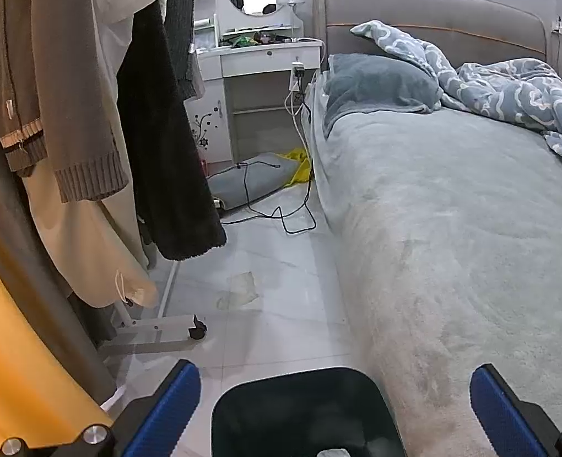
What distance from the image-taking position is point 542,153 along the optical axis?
65.4 centimetres

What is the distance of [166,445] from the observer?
78 mm

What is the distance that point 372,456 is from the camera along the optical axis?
42.6 cm

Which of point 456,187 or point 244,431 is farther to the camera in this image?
point 456,187

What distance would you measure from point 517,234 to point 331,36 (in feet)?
5.02

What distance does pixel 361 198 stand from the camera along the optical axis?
61.5cm

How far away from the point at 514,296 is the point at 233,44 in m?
1.74

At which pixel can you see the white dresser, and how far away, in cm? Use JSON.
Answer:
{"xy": [264, 58], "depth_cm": 149.3}

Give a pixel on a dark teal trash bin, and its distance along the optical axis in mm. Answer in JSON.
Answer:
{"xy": [248, 417], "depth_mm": 430}

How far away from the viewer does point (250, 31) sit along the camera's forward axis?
5.262 feet

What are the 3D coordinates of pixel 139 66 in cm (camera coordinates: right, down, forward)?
(-25.5, -28.7, 51.0)

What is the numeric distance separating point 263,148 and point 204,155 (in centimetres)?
37.4

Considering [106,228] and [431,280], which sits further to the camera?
[106,228]

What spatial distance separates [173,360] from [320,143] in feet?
2.73

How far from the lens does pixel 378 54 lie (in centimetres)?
143.2

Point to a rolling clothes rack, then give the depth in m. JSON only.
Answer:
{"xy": [159, 323], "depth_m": 0.836}

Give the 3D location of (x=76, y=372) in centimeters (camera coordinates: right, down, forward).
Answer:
(-46.3, 29.2, 59.7)

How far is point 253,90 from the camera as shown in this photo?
176.5 centimetres

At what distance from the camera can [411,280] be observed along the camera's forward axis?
1.207 feet
